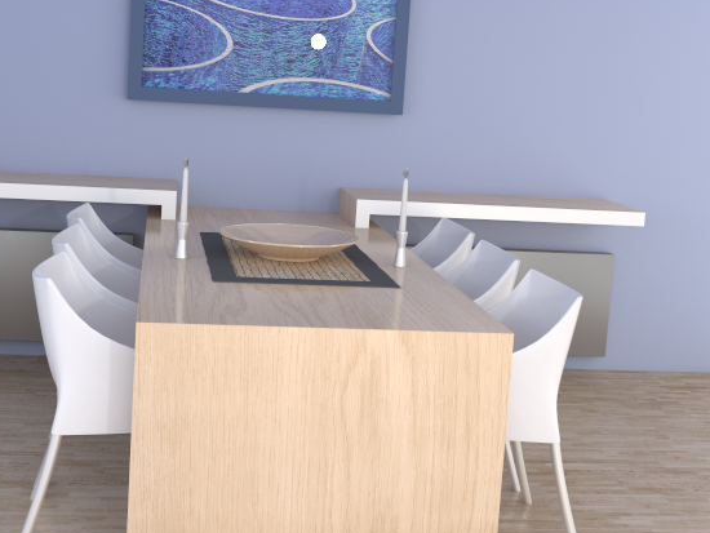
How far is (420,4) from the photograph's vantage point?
5.23m

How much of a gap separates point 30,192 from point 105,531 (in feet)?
5.76

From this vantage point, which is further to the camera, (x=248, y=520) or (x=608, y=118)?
(x=608, y=118)

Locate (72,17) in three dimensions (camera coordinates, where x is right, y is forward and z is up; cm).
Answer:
(-125, 499, 110)

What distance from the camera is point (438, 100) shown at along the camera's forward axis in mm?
5327

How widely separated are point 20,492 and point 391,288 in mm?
1341

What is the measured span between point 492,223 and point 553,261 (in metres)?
0.34

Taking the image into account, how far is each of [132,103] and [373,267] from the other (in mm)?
1742

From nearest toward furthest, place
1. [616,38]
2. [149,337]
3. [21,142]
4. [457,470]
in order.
1. [149,337]
2. [457,470]
3. [21,142]
4. [616,38]

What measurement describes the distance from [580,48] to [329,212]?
1.42 meters

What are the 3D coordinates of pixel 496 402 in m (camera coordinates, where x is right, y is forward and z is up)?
(0.38, 3.13, -0.36)

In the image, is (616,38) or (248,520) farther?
(616,38)

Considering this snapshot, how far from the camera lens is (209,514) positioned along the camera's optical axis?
305 centimetres

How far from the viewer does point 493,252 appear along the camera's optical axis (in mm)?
4223

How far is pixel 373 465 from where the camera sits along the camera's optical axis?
3.10 meters

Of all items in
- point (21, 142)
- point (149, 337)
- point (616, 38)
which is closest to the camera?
point (149, 337)

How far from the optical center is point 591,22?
17.7 feet

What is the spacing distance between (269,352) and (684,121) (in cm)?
326

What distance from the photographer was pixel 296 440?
10.0 feet

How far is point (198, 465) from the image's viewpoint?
302cm

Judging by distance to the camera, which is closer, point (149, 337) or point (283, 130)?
point (149, 337)

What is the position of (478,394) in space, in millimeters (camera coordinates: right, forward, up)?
(331, 3116, -342)

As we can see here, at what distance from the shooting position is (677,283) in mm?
5690
